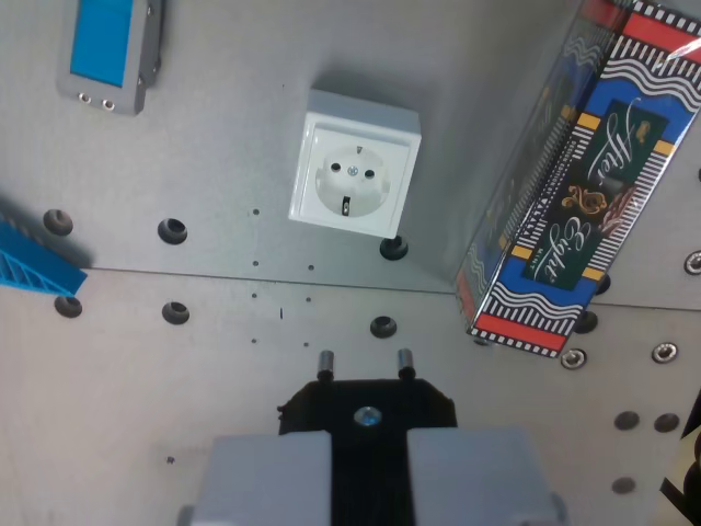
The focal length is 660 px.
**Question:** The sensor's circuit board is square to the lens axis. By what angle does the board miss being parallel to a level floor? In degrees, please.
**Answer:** 27

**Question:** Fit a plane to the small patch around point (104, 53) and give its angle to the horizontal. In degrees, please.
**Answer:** 0

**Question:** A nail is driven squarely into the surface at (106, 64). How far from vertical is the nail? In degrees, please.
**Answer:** 1

